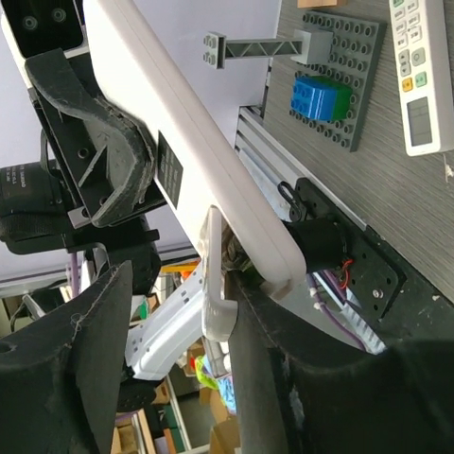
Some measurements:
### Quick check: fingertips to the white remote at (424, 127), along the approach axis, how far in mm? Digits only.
196

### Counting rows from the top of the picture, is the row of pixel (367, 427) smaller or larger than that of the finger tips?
larger

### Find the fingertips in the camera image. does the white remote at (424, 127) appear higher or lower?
higher

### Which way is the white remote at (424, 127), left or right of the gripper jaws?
right

